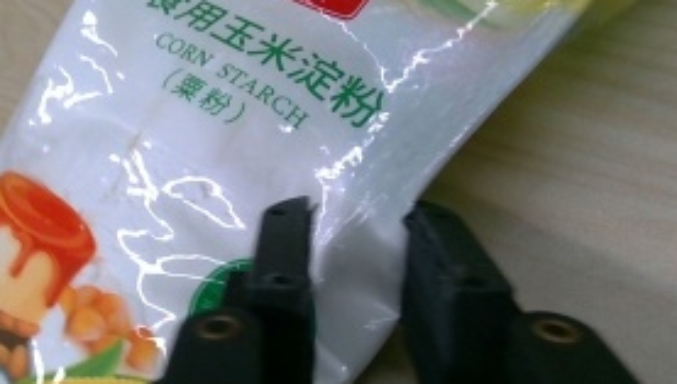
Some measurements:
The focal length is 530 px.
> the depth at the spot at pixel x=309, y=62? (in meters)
0.117
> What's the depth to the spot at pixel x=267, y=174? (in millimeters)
113
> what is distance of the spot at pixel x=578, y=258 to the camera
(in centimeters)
12.4
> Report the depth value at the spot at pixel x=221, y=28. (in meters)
0.130
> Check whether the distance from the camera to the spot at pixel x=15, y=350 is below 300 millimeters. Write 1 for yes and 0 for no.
1
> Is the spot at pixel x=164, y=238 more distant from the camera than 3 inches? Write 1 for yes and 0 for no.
1
